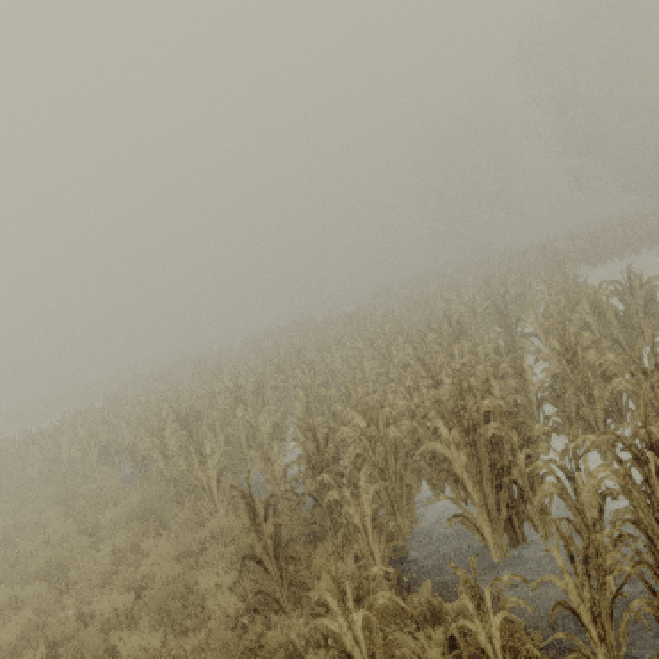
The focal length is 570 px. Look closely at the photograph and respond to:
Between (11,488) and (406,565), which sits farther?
(11,488)

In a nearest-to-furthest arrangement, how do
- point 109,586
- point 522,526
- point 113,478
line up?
point 522,526, point 109,586, point 113,478

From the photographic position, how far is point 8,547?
40.2 ft

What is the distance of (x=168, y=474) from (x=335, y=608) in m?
8.20

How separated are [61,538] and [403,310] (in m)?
17.1

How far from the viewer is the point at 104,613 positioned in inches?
300

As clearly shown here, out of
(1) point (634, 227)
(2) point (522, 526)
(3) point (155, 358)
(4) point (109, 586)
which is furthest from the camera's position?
(3) point (155, 358)

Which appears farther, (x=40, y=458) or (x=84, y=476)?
(x=40, y=458)

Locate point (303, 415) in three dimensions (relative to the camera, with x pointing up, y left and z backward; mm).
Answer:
(-1419, 463, -9753)

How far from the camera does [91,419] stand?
68.2ft

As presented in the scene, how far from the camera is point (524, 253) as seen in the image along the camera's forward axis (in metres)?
31.6

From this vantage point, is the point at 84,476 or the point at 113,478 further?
the point at 84,476

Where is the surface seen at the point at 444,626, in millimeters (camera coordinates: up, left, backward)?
(-2723, -1045, -5609)

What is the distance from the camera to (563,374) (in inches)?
350

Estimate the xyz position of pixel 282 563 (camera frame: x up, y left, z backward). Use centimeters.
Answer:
(-265, 56, -675)

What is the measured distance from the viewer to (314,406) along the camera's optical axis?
1153 centimetres

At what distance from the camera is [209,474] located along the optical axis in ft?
31.9

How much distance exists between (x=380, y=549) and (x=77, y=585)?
5.20 m

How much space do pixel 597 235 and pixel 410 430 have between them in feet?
77.0
